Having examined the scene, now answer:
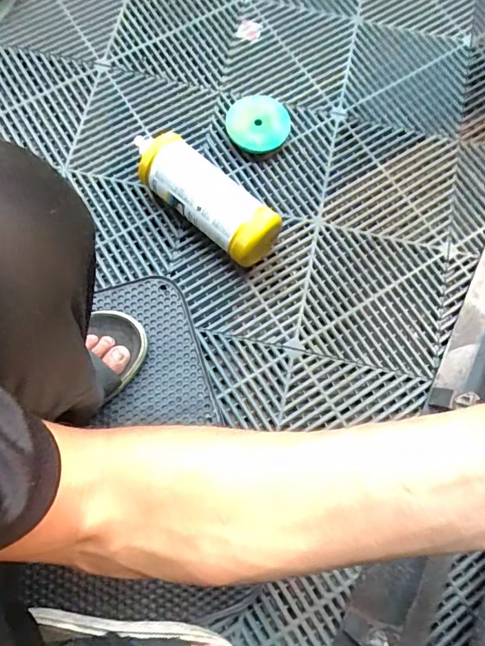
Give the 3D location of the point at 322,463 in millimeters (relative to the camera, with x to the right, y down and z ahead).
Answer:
(39, 68, 217)

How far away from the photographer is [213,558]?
8.88 inches

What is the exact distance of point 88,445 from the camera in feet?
0.828

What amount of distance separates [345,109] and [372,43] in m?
0.149

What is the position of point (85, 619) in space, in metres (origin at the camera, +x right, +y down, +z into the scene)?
(-0.181, 0.341, 0.512)

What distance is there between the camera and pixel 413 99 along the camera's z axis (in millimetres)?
728

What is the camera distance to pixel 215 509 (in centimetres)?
22.5

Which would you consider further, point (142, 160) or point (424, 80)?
point (424, 80)

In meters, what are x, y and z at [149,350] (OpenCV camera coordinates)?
(-0.125, 0.038, 0.601)

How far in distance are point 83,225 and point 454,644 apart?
627mm

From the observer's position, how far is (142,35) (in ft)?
2.469

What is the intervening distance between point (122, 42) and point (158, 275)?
1.345ft

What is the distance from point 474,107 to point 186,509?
78.5cm

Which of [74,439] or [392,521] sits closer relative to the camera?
[392,521]

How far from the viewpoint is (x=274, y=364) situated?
0.612 metres

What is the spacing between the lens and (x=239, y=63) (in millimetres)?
741

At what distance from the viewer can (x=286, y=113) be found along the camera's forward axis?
0.693 metres

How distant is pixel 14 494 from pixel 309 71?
75.6 centimetres

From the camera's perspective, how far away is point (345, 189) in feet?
2.225

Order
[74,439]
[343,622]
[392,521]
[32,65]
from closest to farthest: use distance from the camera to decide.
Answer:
[392,521] → [74,439] → [343,622] → [32,65]

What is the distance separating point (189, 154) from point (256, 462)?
474mm

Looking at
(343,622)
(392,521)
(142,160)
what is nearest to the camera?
(392,521)
